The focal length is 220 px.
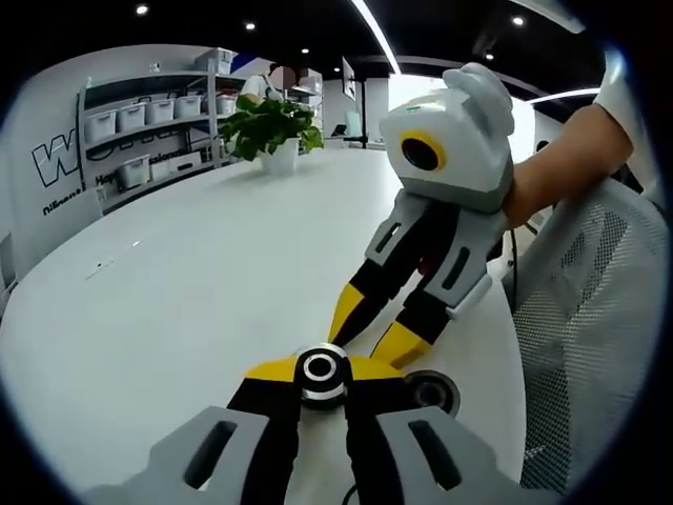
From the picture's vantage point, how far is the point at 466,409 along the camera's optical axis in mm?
101

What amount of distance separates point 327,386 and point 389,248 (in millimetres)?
97

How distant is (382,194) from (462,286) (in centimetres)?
42.6

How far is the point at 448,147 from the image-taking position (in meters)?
0.089

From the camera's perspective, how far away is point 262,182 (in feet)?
2.068

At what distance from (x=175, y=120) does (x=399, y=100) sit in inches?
197.56

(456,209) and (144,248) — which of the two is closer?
(456,209)

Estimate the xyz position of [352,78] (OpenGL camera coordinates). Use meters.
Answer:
(0.194, 1.696, -1.600)

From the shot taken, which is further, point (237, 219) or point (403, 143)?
point (237, 219)

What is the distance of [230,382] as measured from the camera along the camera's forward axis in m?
0.123

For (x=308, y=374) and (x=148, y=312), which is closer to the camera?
(x=308, y=374)

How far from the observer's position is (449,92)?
0.276 ft

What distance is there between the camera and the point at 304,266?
0.802 ft

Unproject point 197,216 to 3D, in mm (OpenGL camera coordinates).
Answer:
(-283, 86, -399)

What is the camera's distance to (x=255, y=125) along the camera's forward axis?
0.602m

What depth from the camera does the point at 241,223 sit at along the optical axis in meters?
0.354

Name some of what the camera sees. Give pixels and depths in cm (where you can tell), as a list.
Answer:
- wheel (323, 377): 11.3 cm
- mesh chair (600, 317)

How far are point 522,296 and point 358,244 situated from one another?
0.222 metres
